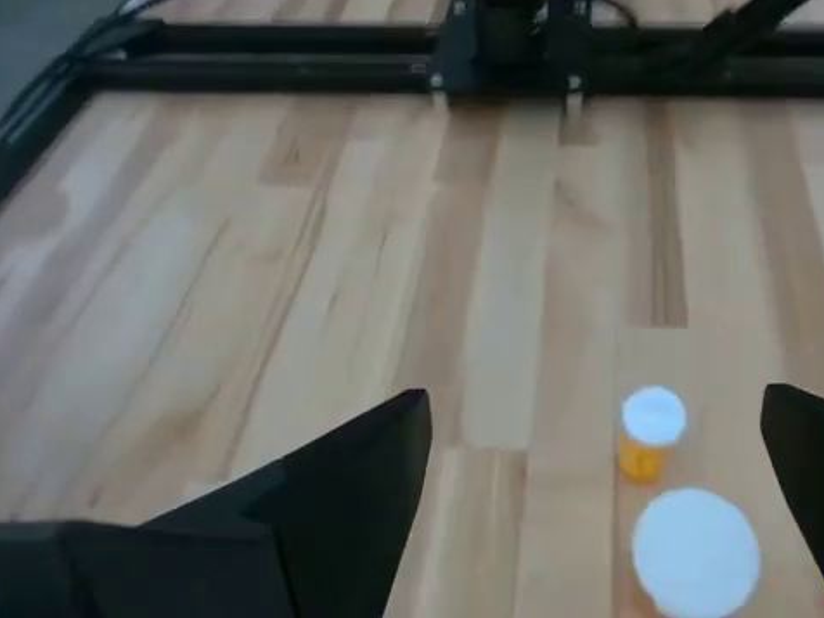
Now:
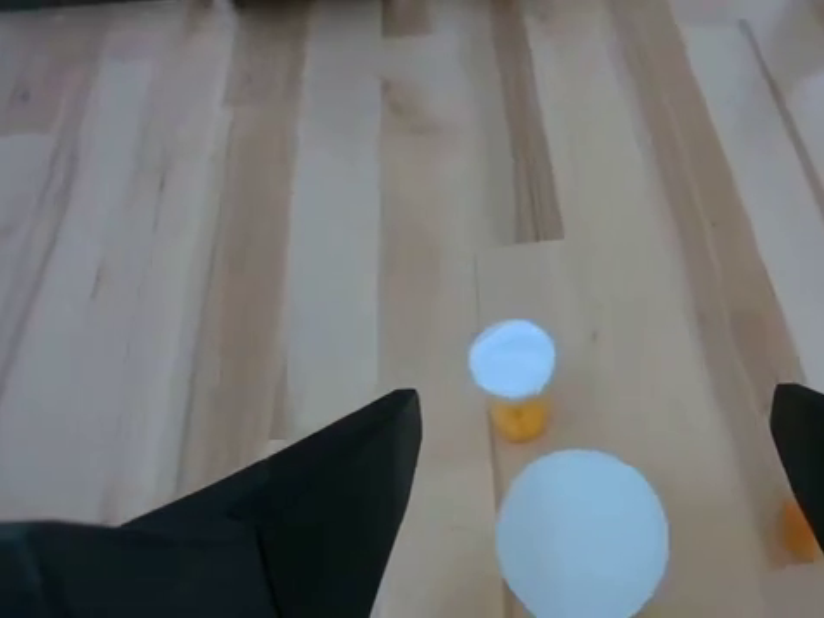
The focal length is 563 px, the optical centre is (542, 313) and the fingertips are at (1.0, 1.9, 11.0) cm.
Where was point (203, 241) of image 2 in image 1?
[410, 283]
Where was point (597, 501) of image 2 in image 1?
[709, 528]
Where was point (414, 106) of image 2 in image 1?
[579, 202]
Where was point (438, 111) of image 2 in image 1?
[597, 209]
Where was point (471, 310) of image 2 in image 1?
[611, 373]
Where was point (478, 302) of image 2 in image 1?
[618, 367]
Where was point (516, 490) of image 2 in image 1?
[646, 517]
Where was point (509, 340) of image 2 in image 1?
[656, 402]
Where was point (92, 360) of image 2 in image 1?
[324, 363]
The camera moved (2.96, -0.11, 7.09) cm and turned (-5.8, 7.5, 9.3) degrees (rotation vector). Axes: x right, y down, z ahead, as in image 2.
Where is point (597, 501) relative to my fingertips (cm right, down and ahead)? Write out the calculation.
In image 1: (709, 528)
Lens distortion: small
Corrected for the turn = (709, 528) rotated by (5.8, -7.5, -9.3) degrees = (654, 438)
Disparity in y = 438 - 501 = -63 px
Pixels from centre = 438 - 313 = 125 px
Depth = (focal length * move down - pixels from centre * move ahead) / disparity = (563 * (-0.11) - 125 * 7.09) / (-63) = (-61.93 - 886.25) / (-63) = -948.18 / (-63) = 15.1 cm
Right of the camera = (x - centre x) * depth / focal length = (597 - 542) * 15.1 / 563 = 1.5 cm
Down from the camera = (y - centre y) * depth / focal length = (501 - 313) * 15.1 / 563 = 5.0 cm
From the fingertips = (right, down, depth) - fingertips = (1.5, 5.0, 15.1) - (1.0, 1.9, 11.0) = (0.5, 3.1, 4.1) cm
Between the fingers? no
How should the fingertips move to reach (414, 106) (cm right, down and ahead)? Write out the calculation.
In image 1: (579, 202)
Lens distortion: small
Corrected for the turn = (579, 202) rotated by (5.8, -7.5, -9.3) degrees = (482, 143)
Disparity in x = 482 - 414 = 68 px
Pixels from centre = 482 - 542 = -60 px
Depth = (focal length * move right - pixels from centre * move ahead) / disparity = (563 * 2.96 - (-60) * 7.09) / 68 = (1666.48 - (-425.4)) / 68 = 2091.88 / 68 = 30.8 cm
Right of the camera ≈ -7.1 cm
Down from the camera ≈ -11.5 cm
From the fingertips = (right, down, depth) - fingertips = (-7.1, -11.5, 30.8) - (1.0, 1.9, 11.0) = (-8.1, -13.4, 19.8) cm
Between the fingers? no
